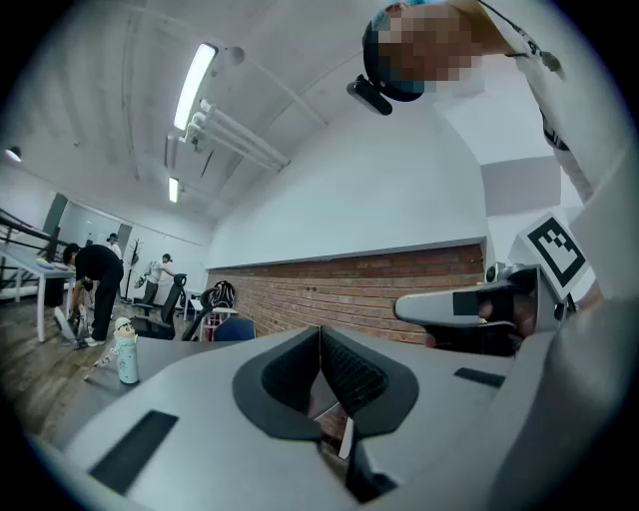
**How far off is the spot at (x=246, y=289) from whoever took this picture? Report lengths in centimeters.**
202.5 centimeters from the camera.

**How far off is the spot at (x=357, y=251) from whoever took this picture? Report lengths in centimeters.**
89.1 centimeters from the camera.

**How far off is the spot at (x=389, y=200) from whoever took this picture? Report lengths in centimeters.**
83.6 centimeters from the camera.

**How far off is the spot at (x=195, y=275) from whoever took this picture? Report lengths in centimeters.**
399.9 centimeters from the camera.

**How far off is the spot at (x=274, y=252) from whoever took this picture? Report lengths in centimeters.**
149.8 centimeters from the camera.

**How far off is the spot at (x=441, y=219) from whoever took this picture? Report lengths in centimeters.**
61.9 centimeters from the camera.

